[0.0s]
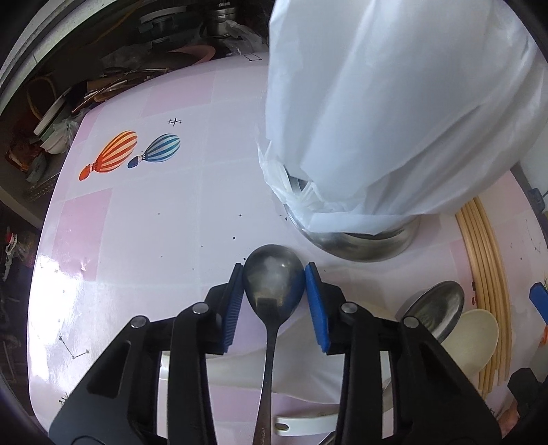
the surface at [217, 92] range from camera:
21.9 cm
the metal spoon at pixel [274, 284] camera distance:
11.4 cm
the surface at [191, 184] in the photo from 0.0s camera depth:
16.1 cm
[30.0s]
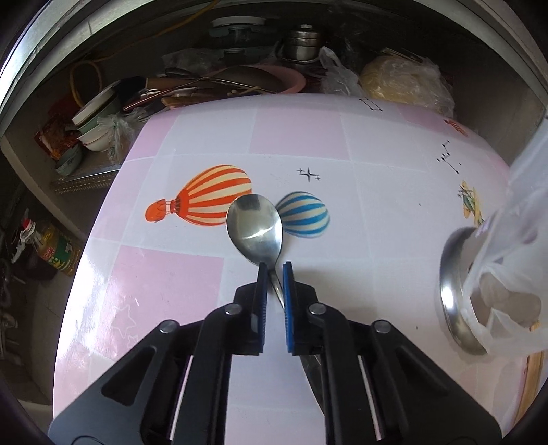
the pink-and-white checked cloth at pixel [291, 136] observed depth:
20.2 cm
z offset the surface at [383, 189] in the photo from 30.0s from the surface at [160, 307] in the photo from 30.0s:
5.0 cm
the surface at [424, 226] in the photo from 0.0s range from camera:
14.2 cm
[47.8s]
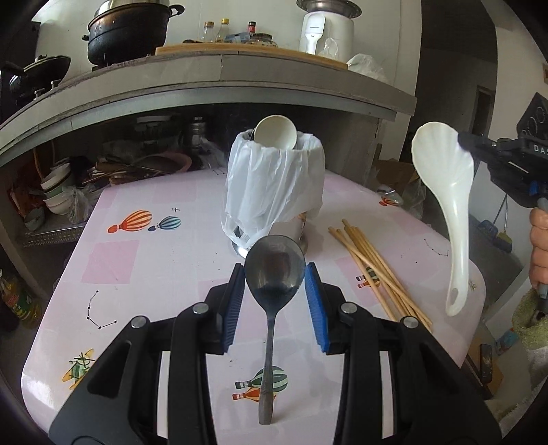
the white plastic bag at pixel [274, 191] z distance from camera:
21.6 cm
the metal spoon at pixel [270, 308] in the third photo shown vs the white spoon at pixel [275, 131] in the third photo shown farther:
The white spoon
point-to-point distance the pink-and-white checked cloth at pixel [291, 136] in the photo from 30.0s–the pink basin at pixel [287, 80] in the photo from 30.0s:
26.7 cm
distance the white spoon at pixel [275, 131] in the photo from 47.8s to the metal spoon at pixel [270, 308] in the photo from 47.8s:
21.8 cm
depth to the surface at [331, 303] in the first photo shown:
8.5 cm
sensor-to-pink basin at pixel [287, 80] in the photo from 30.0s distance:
37.2 cm
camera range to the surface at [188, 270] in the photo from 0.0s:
13.0 cm
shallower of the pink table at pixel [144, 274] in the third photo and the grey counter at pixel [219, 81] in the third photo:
The pink table
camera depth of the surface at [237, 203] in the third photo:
23.2 cm
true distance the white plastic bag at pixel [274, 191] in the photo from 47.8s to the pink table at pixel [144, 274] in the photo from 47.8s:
21.5 cm
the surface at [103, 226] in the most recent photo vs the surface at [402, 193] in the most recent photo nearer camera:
The surface at [103, 226] in the most recent photo
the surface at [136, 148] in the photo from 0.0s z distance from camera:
18.5 cm
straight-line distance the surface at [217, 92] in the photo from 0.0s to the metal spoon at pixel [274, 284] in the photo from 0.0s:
22.9 cm
